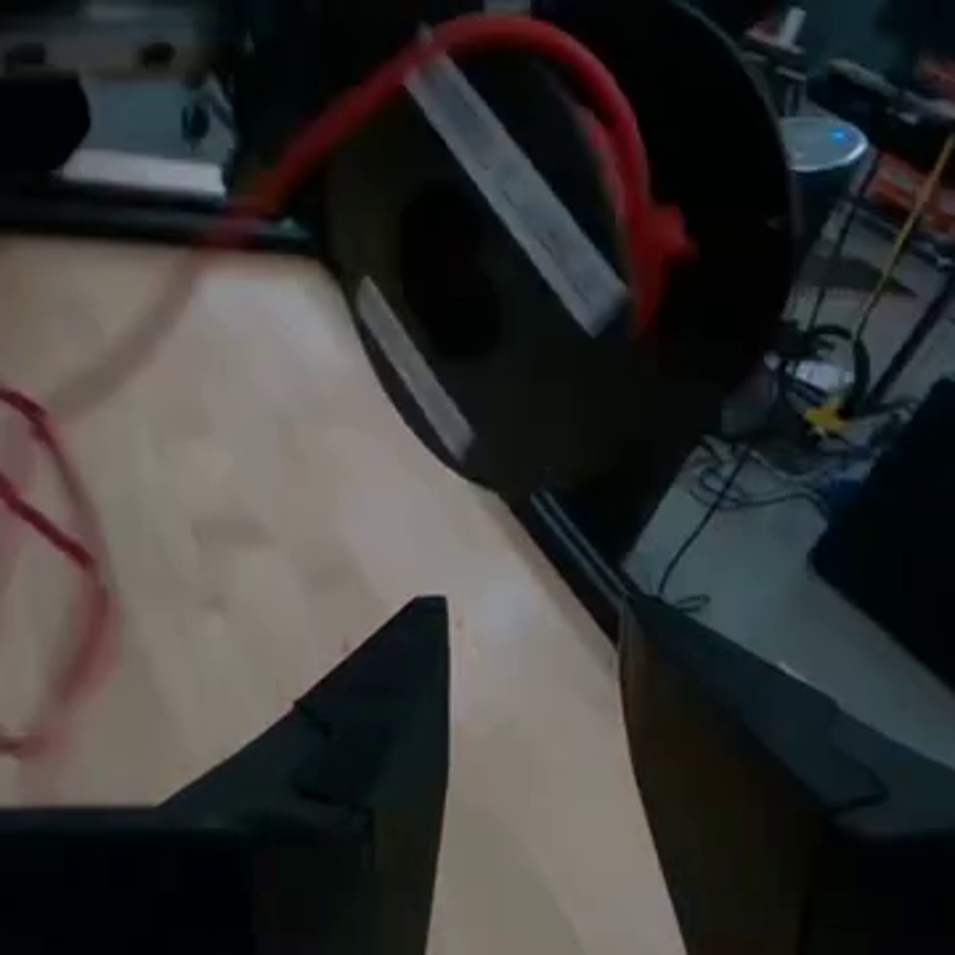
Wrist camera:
Relative to my fingers, the spool near (370, 110) is on my left.
In this camera frame, the fingers aim at the spool near (370, 110) once they move up.
